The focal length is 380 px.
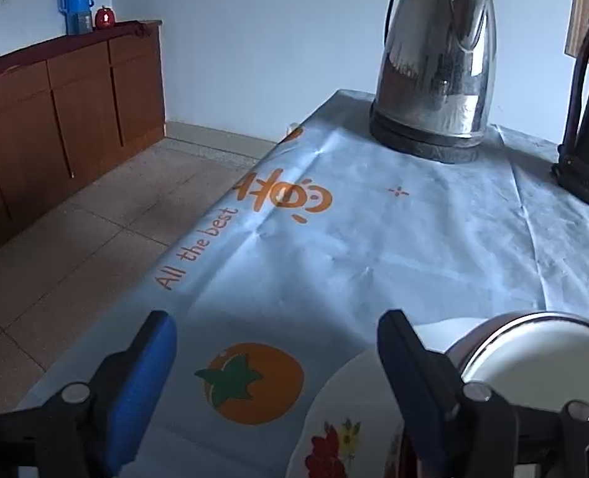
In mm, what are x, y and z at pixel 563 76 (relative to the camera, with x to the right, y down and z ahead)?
(1211, -699, 1267)

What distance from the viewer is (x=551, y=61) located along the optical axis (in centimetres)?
125.9

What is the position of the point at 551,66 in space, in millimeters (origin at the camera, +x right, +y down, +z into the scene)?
(1150, -736, 1271)

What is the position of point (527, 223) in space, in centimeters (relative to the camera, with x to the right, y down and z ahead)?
(24.3, -1.3, 34.2)

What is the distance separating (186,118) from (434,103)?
2.097m

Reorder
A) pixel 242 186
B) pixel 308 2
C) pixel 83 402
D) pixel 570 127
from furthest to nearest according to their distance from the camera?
pixel 308 2, pixel 570 127, pixel 242 186, pixel 83 402

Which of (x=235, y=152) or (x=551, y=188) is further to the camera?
(x=235, y=152)

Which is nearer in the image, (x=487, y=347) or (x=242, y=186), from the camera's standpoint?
(x=487, y=347)

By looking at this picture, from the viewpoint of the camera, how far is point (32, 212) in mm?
1531

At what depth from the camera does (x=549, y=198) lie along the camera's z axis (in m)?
0.390

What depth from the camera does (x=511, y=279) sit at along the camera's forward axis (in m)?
0.275

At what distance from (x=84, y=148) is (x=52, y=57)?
536mm

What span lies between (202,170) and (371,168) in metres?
1.764

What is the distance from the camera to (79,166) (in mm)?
1742

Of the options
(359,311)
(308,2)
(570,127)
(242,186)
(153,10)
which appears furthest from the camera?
(153,10)

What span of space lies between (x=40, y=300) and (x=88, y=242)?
37.4cm

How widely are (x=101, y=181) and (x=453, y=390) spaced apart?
2153 mm

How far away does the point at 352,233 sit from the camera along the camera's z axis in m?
0.310

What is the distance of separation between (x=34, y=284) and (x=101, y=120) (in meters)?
0.976

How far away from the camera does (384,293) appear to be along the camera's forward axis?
0.258m

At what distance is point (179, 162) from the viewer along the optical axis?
2092mm

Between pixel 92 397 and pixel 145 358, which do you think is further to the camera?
pixel 145 358

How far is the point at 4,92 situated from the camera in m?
1.163
